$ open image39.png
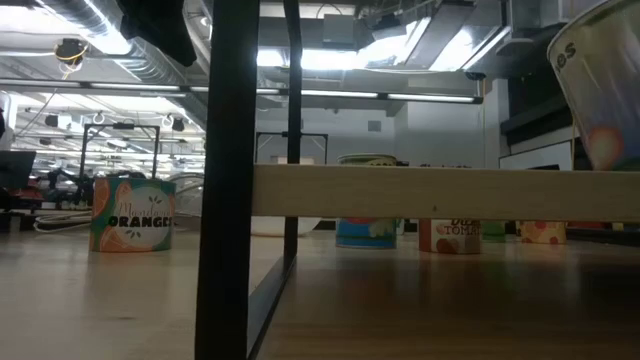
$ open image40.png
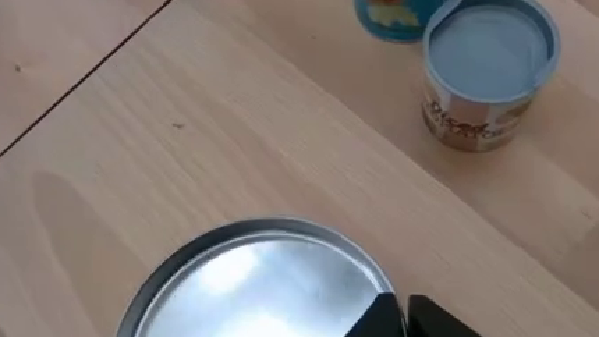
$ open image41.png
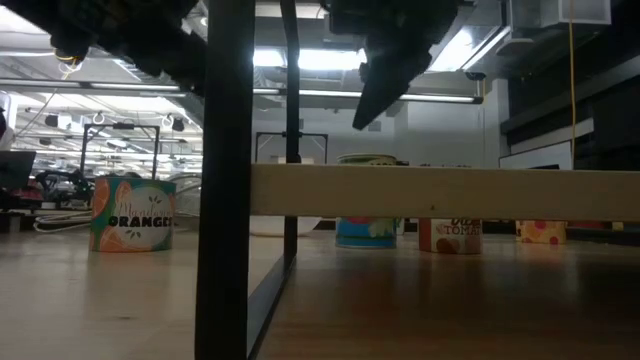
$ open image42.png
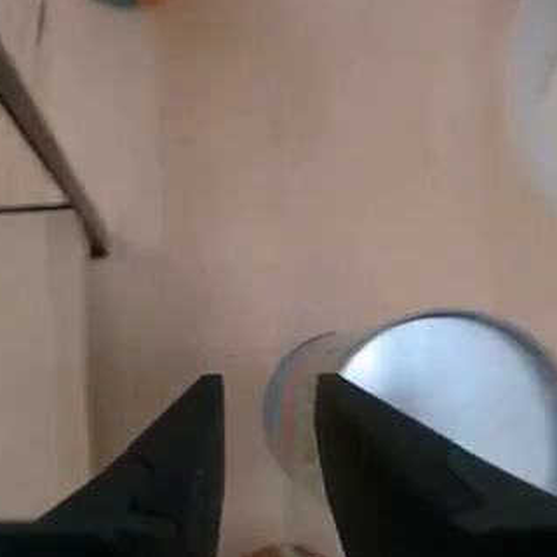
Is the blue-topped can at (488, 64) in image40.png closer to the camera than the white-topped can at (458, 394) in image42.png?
nope

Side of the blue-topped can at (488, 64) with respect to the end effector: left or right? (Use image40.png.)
right

